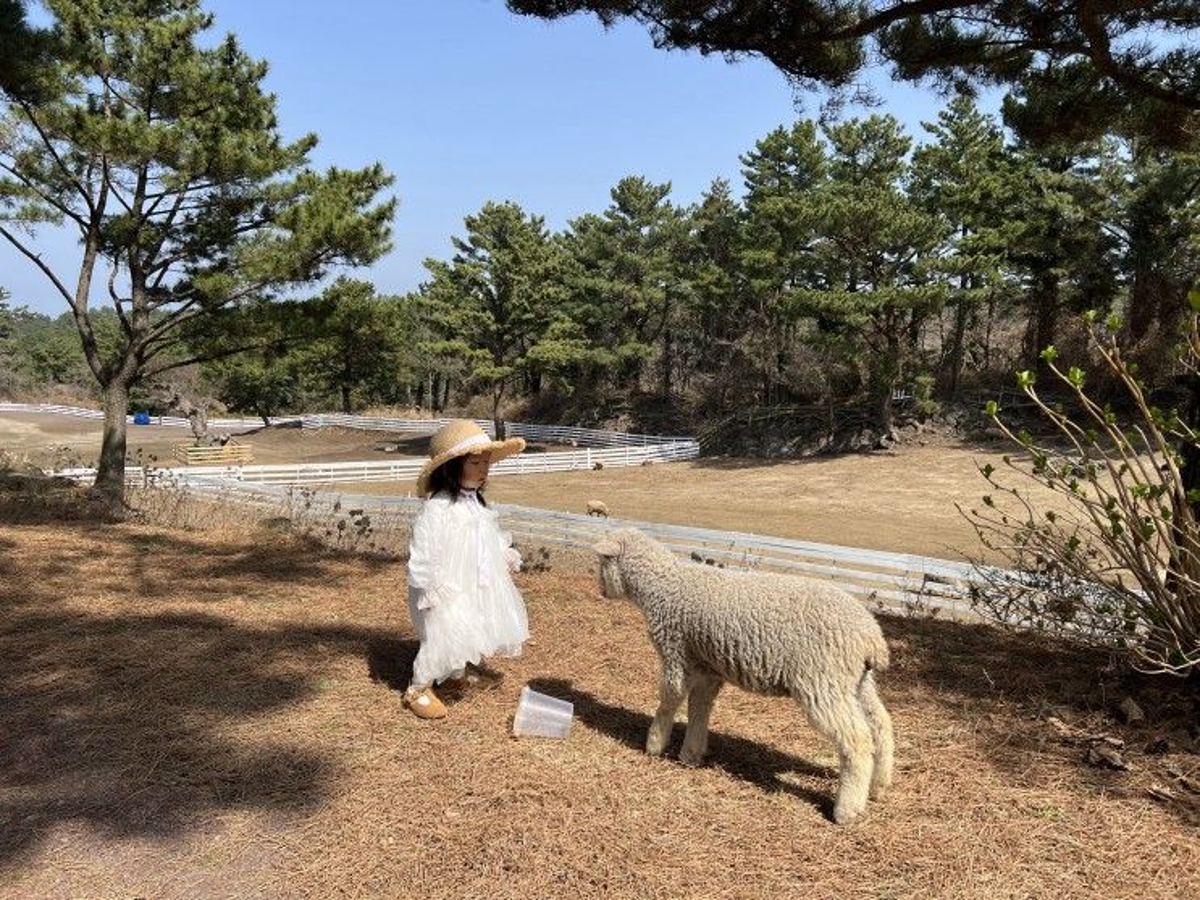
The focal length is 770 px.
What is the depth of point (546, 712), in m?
3.754
